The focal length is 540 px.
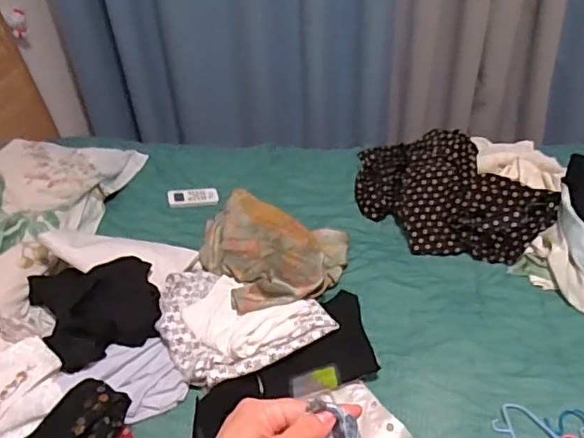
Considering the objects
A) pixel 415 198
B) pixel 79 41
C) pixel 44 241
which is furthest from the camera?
pixel 79 41

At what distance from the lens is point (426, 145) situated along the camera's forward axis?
1.440 meters

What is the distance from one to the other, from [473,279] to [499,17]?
3.215ft

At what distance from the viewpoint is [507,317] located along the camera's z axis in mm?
1070

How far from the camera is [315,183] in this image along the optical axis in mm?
1503

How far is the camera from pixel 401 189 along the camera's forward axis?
1.330 m

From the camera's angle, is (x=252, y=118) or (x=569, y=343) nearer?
(x=569, y=343)

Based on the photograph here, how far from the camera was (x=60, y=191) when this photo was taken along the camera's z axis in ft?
4.450

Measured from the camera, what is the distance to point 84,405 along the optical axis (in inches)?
32.82

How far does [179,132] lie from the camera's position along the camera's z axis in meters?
2.324

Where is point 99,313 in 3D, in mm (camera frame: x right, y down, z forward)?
(-371, 183, 1038)

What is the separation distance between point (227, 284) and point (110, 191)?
1.681ft

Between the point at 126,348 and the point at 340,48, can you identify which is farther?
the point at 340,48

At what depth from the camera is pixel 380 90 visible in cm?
201.5

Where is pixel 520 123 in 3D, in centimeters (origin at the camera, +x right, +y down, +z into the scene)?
(83.1, -34.6, 195.0)

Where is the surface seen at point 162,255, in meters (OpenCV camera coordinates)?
(-0.290, 0.081, 1.202)

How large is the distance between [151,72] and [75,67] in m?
0.283

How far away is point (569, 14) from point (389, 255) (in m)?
1.232

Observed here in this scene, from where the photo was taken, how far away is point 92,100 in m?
2.164

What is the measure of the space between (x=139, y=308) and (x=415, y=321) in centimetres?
56.1

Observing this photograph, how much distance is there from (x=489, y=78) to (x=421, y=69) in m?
0.231

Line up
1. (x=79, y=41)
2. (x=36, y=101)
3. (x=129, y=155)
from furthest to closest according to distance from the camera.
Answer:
1. (x=79, y=41)
2. (x=36, y=101)
3. (x=129, y=155)

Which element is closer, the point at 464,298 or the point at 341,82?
the point at 464,298
